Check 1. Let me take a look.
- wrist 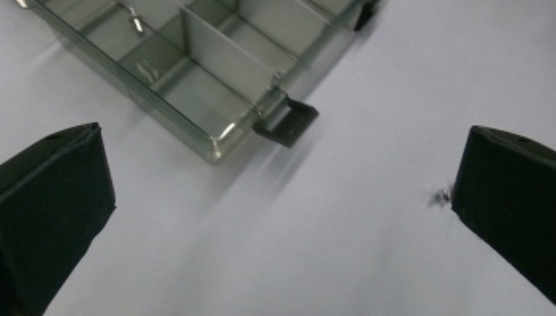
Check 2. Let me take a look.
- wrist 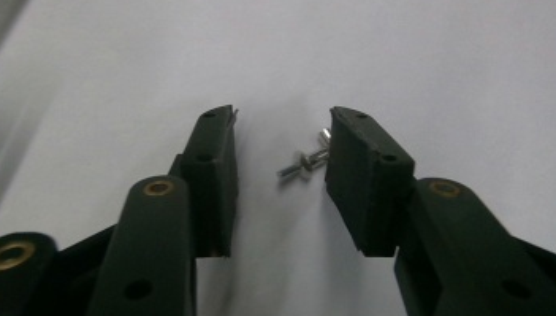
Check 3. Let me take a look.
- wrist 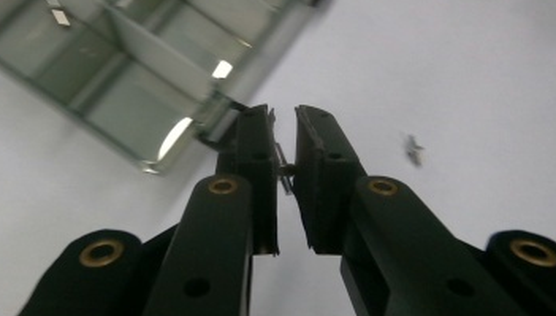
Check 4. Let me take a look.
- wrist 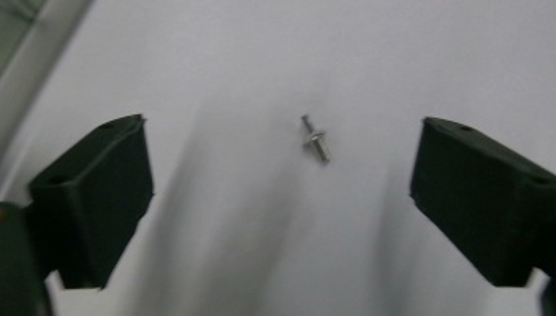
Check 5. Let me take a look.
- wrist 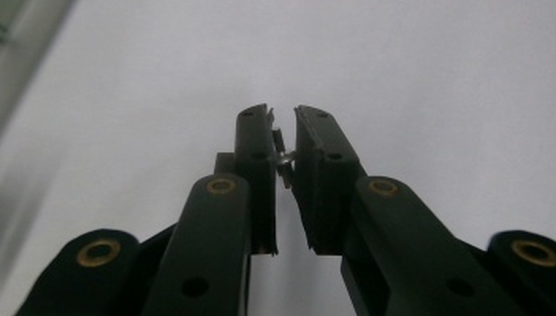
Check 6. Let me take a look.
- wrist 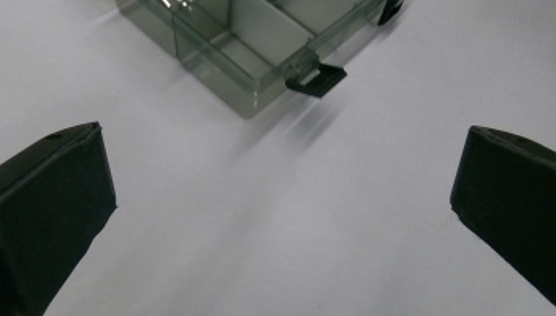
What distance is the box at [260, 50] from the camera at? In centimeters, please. 23.7 cm
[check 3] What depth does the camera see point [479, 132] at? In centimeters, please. 23.3 cm
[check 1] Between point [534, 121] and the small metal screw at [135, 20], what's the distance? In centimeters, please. 28.8 cm
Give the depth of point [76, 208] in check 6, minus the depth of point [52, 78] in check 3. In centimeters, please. -8.1 cm
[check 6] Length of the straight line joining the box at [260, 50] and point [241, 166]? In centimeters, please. 8.6 cm
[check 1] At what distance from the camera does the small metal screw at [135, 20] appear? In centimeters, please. 22.1 cm
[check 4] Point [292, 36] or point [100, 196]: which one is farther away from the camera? point [292, 36]
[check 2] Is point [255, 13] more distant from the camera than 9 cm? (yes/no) yes
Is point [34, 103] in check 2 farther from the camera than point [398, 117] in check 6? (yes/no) no
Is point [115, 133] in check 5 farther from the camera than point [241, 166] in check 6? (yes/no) no
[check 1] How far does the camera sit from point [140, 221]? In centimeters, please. 17.9 cm
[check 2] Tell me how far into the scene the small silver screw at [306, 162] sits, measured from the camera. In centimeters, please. 11.3 cm
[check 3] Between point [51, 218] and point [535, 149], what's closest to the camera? point [51, 218]
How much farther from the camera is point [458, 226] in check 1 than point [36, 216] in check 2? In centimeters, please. 11.3 cm
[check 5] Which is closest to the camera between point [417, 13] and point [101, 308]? point [101, 308]
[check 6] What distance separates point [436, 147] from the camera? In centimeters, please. 23.5 cm
